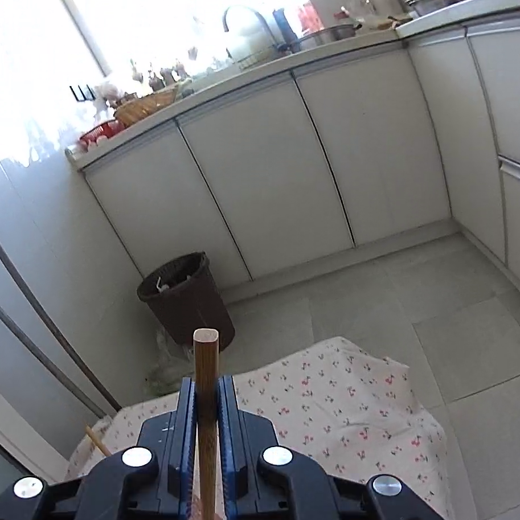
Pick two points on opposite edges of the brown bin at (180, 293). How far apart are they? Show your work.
Physical size ≈ 21.8 cm
Opposite edges: (157, 319), (220, 296)
Apparent size = √((220 - 157)² + (319 - 296)²) = 67 px
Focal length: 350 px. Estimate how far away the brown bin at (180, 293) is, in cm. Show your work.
Distance from the camera = focal length · physical size / apparent size = 350 · 21.8 / 67 = 113.9 cm
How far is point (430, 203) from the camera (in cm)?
103.1
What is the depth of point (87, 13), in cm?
133.6
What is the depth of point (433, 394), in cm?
67.3
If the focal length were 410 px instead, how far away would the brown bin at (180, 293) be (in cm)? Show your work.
Distance from the camera = focal length · physical size / apparent size = 410 · 21.8 / 67 = 133.4 cm
